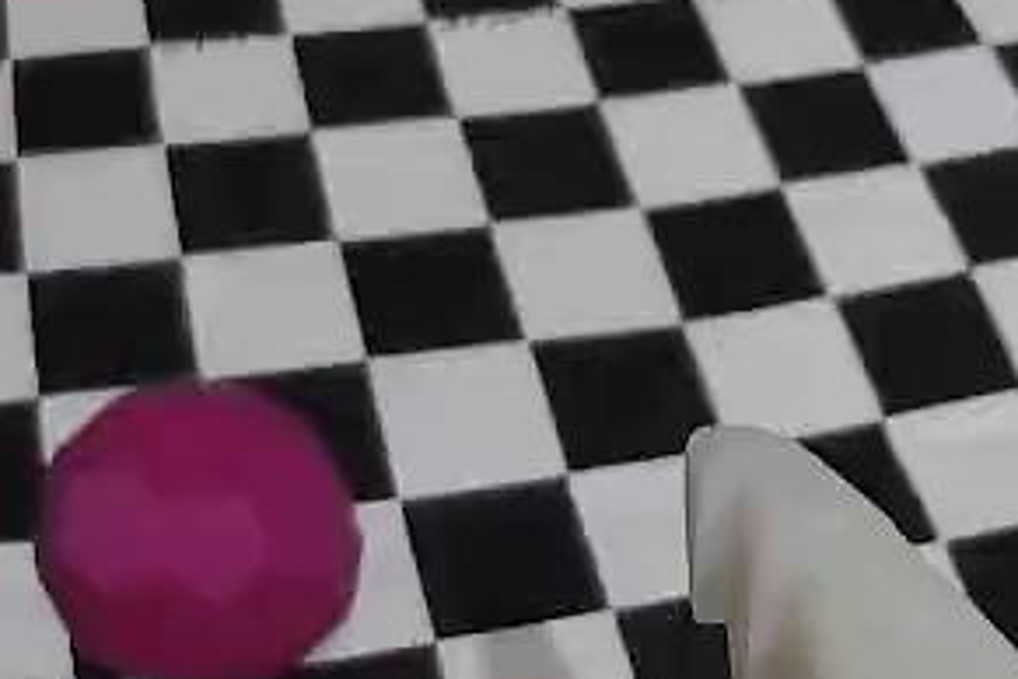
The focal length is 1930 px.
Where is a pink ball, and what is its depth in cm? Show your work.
Position in the image: (197, 537)
Endpoints: (84, 429), (307, 652)
Size in pixels = √((307 − 84)² + (652 − 429)²) = 315 px
Real size ≈ 3.2 cm
Distance = focal length × real size ÷ size in pixels = 1930 × 3.2 ÷ 315 = 19.6 cm
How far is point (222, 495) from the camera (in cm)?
18.7
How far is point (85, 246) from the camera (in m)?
0.24
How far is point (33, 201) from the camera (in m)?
0.25
